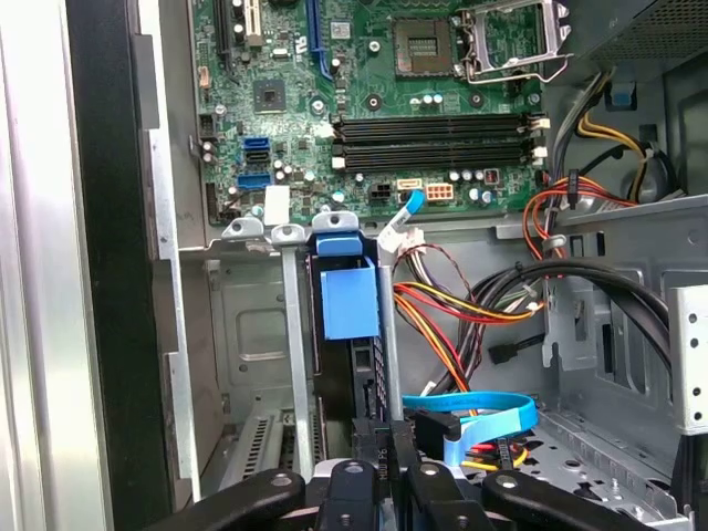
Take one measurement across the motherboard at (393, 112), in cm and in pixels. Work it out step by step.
True size ≈ 24.0 cm
Edge pixels: (198, 112), (539, 112)
Size in the image = 539 − 198 = 341 px
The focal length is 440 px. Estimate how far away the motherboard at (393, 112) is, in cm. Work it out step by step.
Distance from the camera = focal length × true size / size in the image = 440 × 24.0 / 341 = 31.0 cm
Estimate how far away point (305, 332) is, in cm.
17.1
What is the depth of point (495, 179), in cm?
31.1
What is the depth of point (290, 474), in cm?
10.9
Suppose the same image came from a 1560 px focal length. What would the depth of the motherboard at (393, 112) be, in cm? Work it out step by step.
Distance from the camera = focal length × true size / size in the image = 1560 × 24.0 / 341 = 109.8 cm
